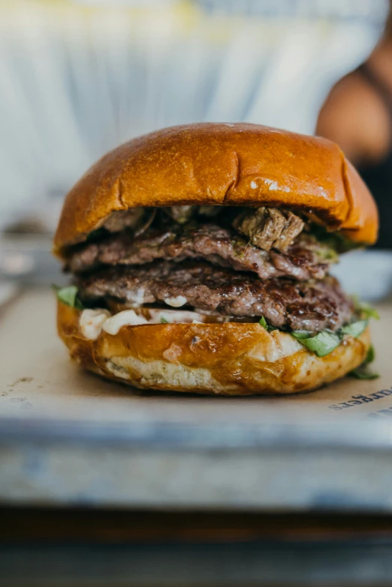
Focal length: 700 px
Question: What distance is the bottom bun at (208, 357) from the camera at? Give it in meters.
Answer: 0.231 meters

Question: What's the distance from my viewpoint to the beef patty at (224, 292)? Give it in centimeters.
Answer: 23.9 centimeters

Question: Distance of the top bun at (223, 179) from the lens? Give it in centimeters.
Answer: 22.6 centimeters

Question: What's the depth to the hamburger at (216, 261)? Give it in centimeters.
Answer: 24.9 centimeters

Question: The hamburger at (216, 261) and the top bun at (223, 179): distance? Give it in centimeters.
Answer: 3.4 centimeters

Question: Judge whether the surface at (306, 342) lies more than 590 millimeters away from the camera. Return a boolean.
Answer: False

